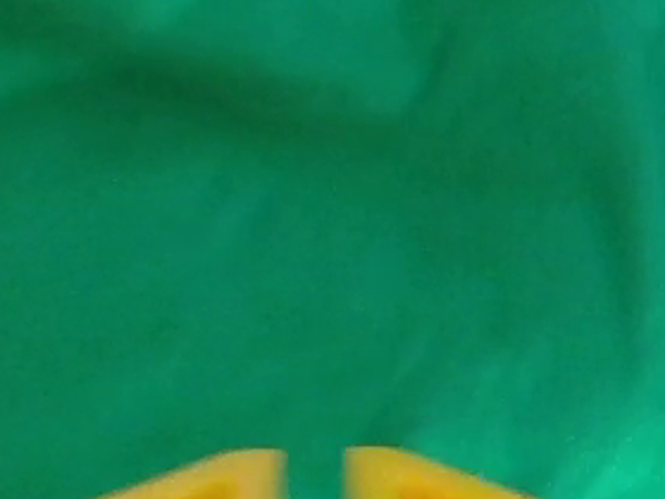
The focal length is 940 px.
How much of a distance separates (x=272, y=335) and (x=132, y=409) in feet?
0.087

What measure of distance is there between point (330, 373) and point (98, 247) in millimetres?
45

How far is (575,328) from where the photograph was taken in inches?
7.06

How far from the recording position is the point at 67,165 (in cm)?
15.8

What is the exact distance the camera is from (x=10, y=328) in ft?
0.492

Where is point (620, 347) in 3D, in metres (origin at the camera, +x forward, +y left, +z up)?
(0.181, -0.054, -0.018)

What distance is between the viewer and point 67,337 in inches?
5.96

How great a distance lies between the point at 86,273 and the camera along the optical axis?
154 millimetres

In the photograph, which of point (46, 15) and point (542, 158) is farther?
point (542, 158)

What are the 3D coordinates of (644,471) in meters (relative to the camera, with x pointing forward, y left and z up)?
(0.185, -0.059, -0.042)

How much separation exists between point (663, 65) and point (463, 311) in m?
0.085

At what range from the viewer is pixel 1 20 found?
15.6cm

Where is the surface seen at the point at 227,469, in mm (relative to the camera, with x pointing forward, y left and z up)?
(86, 10, -19)

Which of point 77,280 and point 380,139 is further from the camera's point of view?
point 380,139

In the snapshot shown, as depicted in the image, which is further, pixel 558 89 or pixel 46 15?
pixel 558 89

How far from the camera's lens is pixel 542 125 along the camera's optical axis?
18.8 centimetres

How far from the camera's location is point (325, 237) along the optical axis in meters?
0.170

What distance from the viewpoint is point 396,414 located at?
16.5 centimetres

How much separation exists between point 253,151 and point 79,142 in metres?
0.031

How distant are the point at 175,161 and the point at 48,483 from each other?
2.21 inches

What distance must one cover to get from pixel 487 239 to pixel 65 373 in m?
0.081
